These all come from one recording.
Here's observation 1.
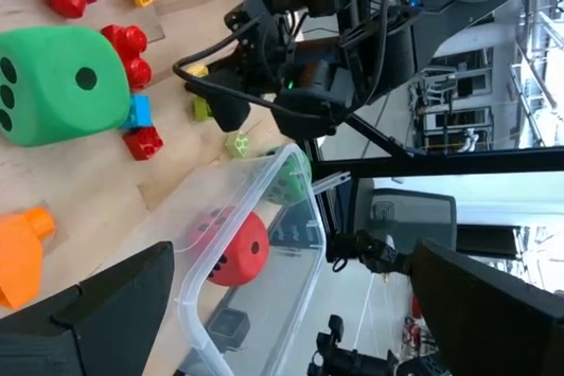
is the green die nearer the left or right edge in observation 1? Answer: Left.
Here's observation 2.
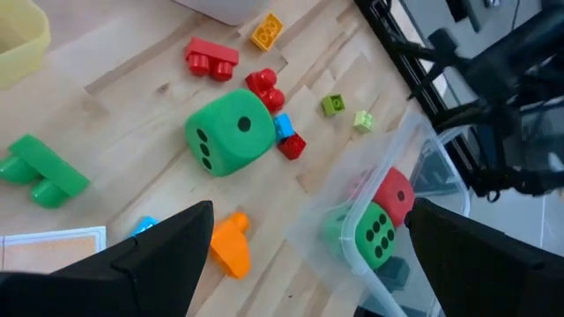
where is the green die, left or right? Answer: Right.
